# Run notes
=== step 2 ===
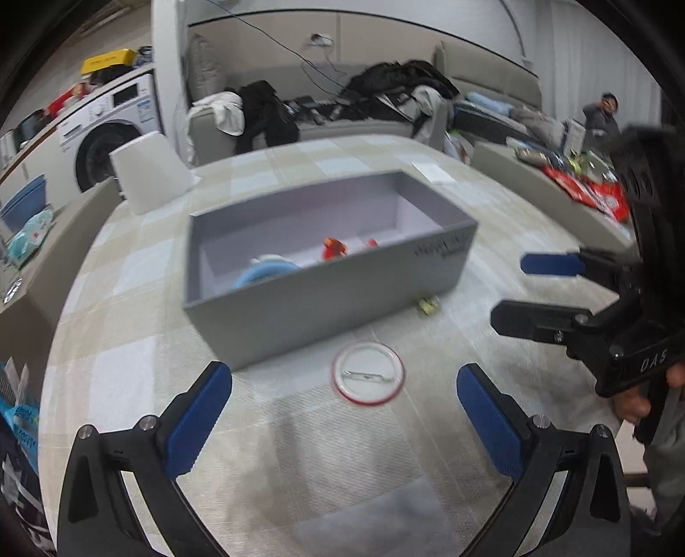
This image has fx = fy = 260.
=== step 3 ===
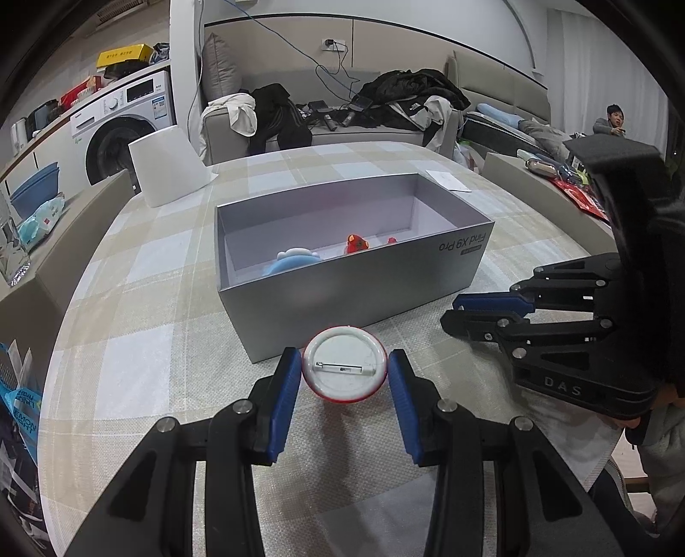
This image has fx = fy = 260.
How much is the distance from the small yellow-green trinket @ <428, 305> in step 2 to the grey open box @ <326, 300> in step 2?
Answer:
0.082 metres.
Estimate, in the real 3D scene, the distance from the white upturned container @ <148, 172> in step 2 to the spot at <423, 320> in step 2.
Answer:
0.426 metres.
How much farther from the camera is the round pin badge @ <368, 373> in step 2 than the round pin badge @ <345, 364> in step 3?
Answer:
0.026 metres.
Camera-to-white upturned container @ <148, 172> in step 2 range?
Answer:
0.292 metres.
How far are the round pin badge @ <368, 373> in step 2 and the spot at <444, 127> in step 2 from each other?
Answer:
1.579 metres.
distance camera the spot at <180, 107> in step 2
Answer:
0.847 metres.
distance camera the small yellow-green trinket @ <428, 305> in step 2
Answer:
0.183 metres.
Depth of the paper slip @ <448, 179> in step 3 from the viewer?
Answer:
0.395 metres.
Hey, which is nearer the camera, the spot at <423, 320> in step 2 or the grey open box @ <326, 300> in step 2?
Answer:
The grey open box @ <326, 300> in step 2.
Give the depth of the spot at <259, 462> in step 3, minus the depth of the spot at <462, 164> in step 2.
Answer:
-0.367 metres.
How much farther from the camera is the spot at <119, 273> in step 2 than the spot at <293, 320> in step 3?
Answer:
0.079 metres.
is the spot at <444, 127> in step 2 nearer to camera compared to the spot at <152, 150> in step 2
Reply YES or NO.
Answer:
NO.
